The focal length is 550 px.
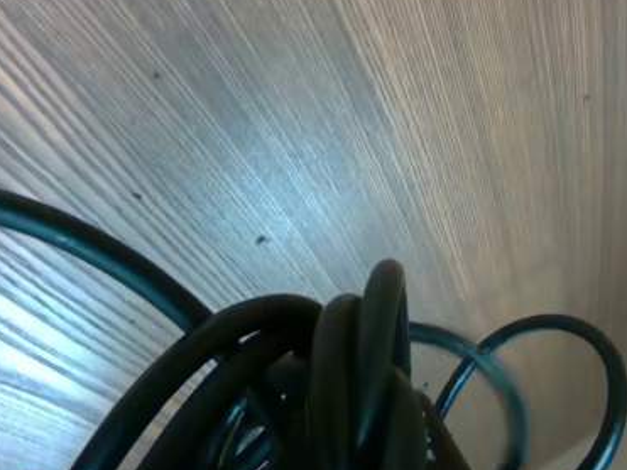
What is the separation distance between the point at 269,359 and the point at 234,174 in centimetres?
20.3

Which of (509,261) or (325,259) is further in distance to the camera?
(509,261)

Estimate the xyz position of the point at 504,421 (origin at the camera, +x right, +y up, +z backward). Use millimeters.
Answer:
(248, -242, -689)

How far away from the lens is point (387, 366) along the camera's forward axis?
8.4cm

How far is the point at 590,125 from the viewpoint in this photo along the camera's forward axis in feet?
1.269

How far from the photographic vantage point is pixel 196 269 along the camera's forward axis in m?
0.331

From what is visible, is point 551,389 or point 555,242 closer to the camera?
point 555,242

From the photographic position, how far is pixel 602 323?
618 mm

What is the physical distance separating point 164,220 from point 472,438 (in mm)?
535

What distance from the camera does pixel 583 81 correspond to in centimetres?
35.4

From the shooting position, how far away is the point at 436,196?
372 millimetres

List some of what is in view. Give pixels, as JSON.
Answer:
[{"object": "cords", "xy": [360, 371]}]

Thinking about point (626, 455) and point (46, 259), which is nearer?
point (46, 259)

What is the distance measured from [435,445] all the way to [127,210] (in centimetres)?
24.5

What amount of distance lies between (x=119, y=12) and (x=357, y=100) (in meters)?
0.124

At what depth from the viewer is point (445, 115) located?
328 mm

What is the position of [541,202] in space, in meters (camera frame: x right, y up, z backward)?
(0.182, 0.026, -0.421)

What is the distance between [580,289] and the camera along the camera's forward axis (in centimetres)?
54.3
